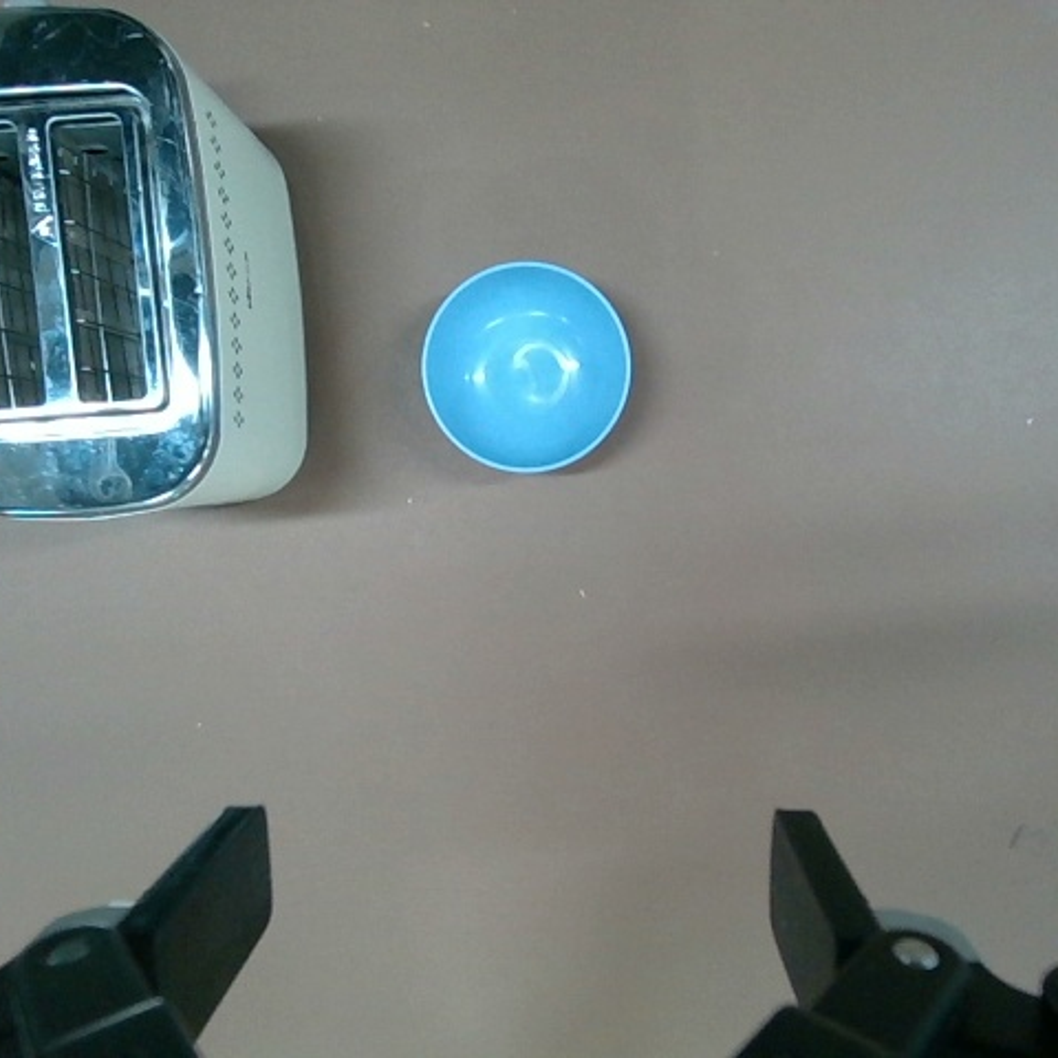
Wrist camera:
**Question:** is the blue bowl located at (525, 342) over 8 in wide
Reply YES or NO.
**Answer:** NO

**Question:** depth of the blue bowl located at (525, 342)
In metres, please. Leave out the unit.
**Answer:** 0.588

